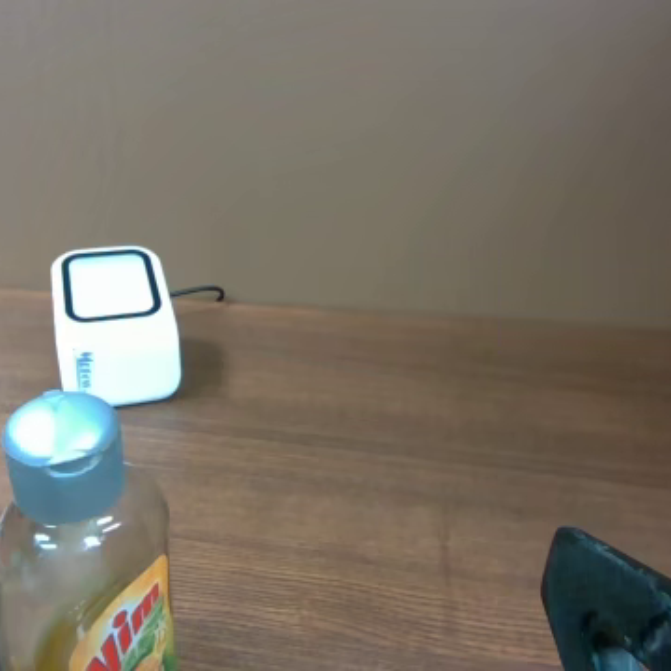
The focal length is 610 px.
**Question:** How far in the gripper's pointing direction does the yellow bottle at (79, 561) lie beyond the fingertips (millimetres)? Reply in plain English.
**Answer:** Only counting the approach direction, the yellow bottle at (79, 561) is forward of the fingertip plane by 50 mm.

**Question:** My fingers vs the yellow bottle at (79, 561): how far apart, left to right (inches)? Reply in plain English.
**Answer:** The off-center distance of the yellow bottle at (79, 561) from the gripper centerline is 2 in to the left.

